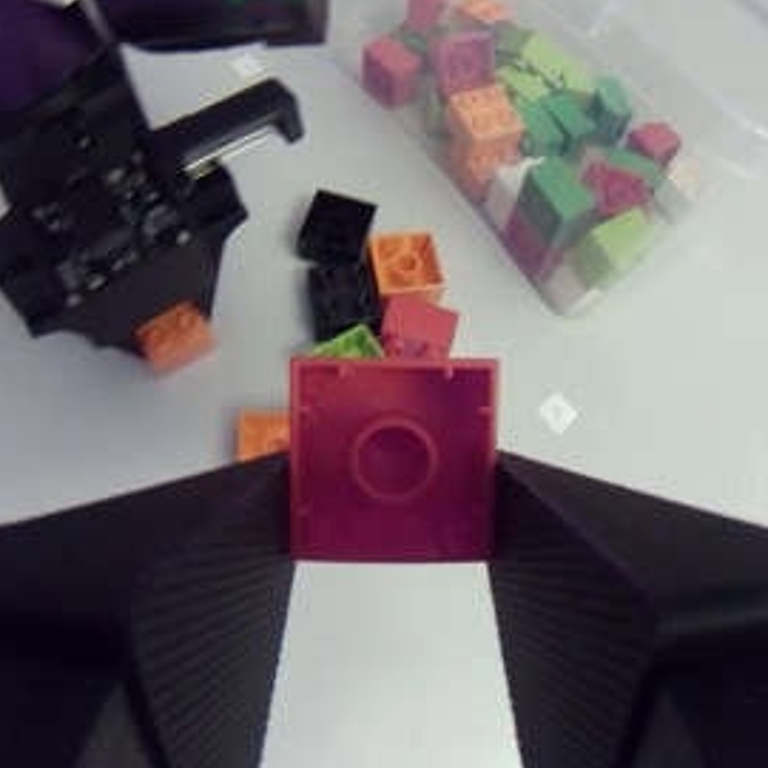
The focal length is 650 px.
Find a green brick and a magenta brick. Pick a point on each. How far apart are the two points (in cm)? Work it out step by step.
Green brick: at (607, 254), depth ≈ 27.4 cm
Magenta brick: at (391, 416), depth ≈ 9.9 cm
Offset across the image ≈ 9.9 cm
Depth offset = 27.4 - 9.9 = 17.5 cm
Straight-line distance = √(offset across the image² + depth offset²) = √(9.9² + 17.5²) = 20.1 cm
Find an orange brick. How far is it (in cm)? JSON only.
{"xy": [177, 339], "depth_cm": 27.5}
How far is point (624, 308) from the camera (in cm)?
33.8
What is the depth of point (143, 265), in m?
0.219
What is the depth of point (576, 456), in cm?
29.5
